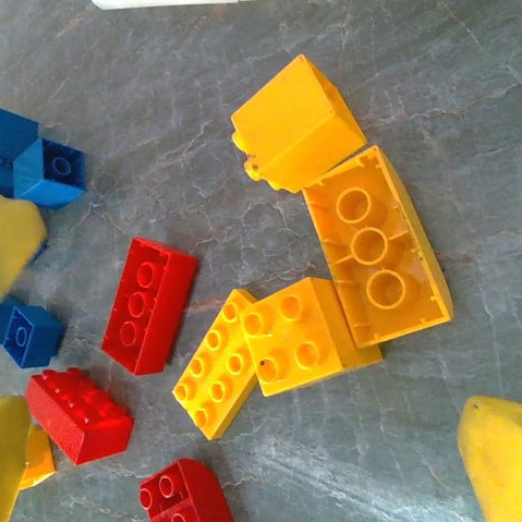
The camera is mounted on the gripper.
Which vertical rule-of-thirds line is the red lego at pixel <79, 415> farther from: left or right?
right
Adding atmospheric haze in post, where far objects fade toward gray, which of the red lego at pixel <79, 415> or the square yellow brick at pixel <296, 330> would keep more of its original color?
the square yellow brick
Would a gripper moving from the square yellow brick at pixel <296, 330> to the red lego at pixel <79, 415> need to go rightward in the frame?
no
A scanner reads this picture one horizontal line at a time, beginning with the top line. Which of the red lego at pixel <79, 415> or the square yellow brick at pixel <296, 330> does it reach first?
the square yellow brick
